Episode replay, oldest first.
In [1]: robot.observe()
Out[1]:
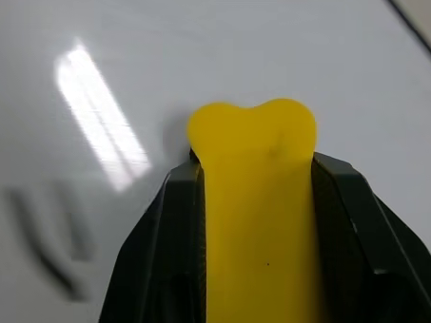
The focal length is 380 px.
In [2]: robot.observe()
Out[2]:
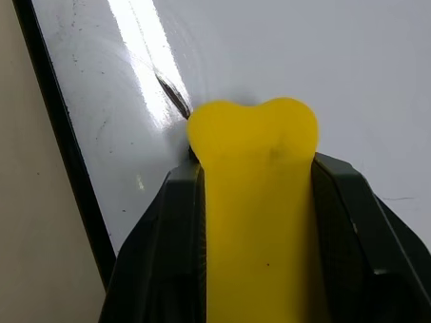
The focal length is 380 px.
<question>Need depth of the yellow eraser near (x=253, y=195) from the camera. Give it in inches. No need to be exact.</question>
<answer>4 inches</answer>
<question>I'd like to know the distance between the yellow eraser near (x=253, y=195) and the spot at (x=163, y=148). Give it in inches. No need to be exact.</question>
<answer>1 inch</answer>
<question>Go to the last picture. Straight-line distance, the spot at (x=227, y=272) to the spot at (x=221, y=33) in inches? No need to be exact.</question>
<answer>3 inches</answer>
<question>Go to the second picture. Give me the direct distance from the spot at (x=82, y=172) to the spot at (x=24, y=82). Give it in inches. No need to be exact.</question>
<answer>1 inch</answer>
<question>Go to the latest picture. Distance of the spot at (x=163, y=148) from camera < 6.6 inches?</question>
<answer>yep</answer>
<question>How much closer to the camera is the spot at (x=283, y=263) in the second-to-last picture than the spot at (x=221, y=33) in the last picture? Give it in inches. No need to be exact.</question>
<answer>1 inch</answer>
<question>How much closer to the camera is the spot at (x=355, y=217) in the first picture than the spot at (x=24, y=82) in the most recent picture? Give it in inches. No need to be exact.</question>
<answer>1 inch</answer>
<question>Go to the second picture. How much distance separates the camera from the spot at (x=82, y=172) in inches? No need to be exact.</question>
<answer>4 inches</answer>
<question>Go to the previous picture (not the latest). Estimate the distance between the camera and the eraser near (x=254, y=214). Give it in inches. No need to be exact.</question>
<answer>4 inches</answer>
